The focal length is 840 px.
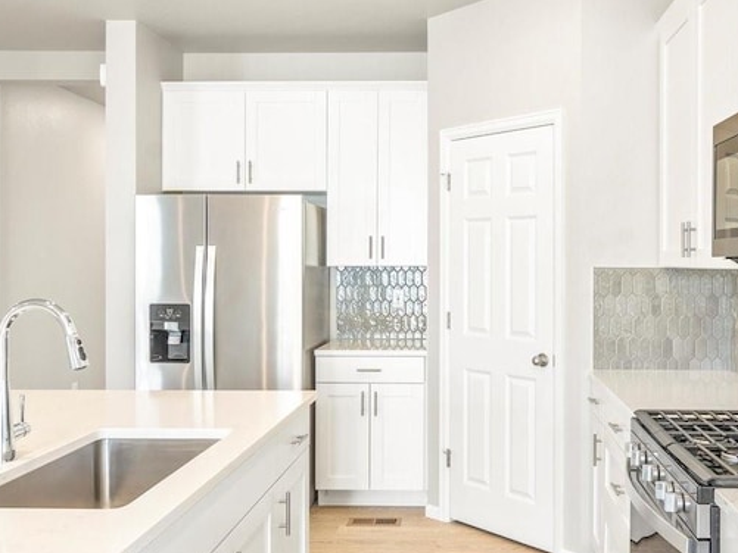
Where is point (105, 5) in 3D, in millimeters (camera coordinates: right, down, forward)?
(-1334, -1392, 4483)

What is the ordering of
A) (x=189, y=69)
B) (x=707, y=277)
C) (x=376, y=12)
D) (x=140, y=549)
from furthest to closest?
(x=189, y=69) > (x=376, y=12) > (x=707, y=277) > (x=140, y=549)

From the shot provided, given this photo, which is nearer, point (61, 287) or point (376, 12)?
point (376, 12)

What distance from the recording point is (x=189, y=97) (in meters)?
4.99

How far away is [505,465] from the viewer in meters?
3.96

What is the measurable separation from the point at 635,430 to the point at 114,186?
10.9 feet

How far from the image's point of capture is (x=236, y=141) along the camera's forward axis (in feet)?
16.2

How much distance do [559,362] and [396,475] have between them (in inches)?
52.6

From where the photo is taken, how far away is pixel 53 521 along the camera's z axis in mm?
1495

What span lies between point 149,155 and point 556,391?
2.64m

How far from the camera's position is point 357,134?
4801mm

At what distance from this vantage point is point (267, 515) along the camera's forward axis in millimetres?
2357

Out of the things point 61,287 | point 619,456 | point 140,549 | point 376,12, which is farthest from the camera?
point 61,287

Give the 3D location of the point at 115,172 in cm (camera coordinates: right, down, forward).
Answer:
(-135, -56, 471)

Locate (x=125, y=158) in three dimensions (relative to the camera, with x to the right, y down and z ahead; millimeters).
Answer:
(-1291, -638, 4695)

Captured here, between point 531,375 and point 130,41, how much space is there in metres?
2.83

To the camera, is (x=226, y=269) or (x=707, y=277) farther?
(x=226, y=269)

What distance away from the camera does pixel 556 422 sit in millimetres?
3698

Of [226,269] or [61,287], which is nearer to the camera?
[226,269]

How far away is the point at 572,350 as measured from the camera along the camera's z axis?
3.66 meters

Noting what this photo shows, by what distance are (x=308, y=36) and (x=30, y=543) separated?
13.0ft

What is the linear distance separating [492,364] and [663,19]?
1736 millimetres

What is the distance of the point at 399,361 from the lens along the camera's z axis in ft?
14.9
